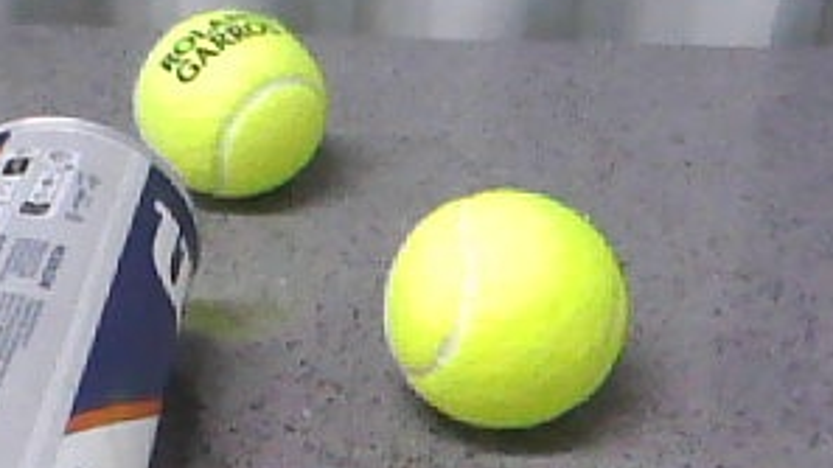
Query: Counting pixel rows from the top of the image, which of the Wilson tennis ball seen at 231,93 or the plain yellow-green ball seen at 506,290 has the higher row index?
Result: The plain yellow-green ball
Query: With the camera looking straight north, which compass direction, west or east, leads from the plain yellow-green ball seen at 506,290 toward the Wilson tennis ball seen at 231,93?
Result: West
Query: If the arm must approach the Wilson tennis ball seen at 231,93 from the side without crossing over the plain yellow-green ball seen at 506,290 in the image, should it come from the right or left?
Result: Left
